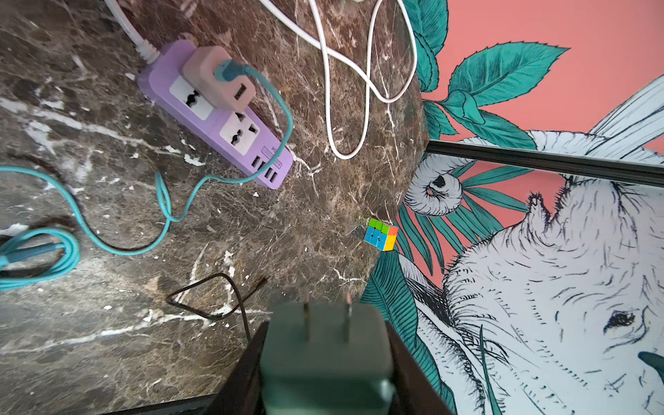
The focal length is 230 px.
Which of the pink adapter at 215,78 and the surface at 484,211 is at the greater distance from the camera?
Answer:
The surface at 484,211.
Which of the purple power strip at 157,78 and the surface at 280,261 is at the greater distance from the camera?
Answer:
The surface at 280,261.
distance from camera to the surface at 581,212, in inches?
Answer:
22.1 in.
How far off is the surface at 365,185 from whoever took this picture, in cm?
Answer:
51.2 cm.
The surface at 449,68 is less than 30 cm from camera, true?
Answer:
No.
